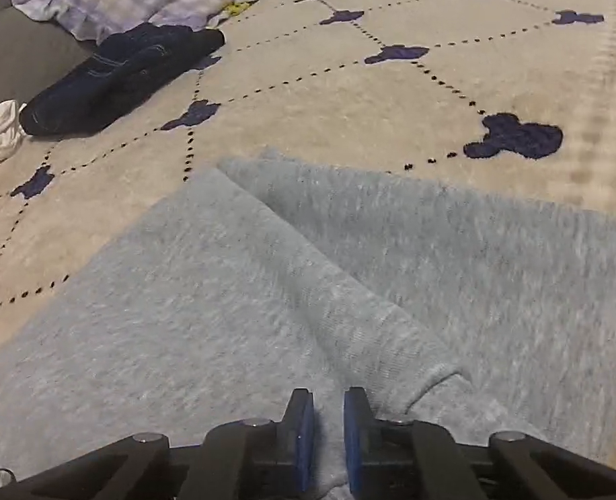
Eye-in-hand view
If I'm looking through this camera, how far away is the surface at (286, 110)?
16.1 inches

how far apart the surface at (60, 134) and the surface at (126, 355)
19.9 inches

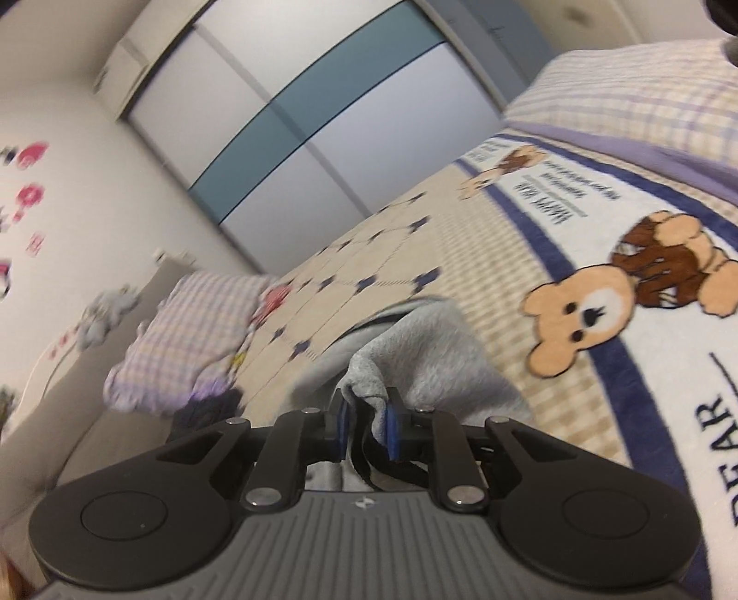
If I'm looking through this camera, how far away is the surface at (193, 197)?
72.4 inches

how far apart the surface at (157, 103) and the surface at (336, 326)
76.1 inches

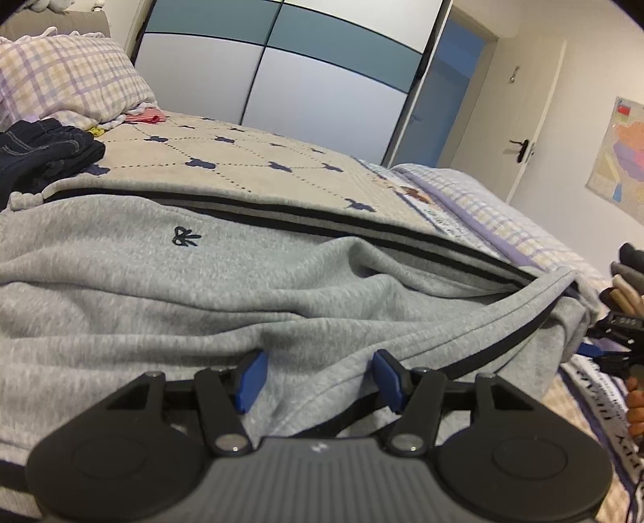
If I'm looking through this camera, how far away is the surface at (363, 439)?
2.4 inches

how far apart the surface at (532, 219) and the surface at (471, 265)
70.5 inches

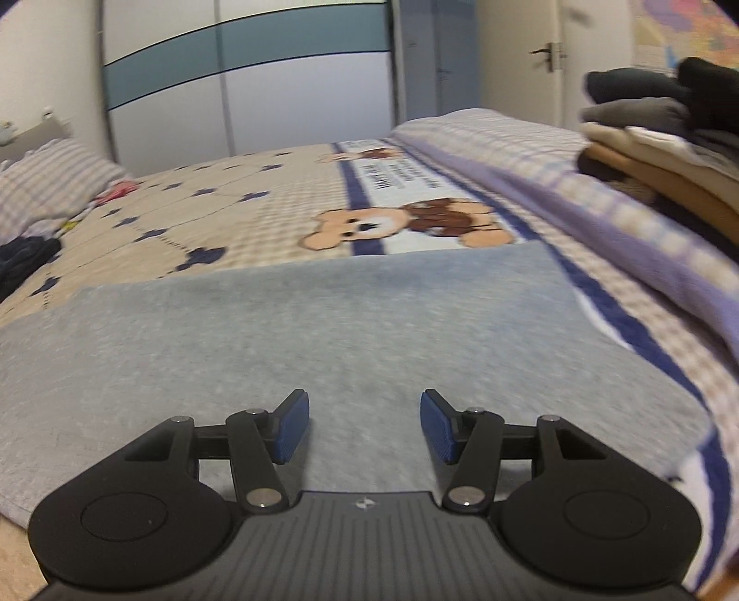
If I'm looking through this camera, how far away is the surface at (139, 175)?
61.6 inches

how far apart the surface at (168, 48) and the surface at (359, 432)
82.3 inches

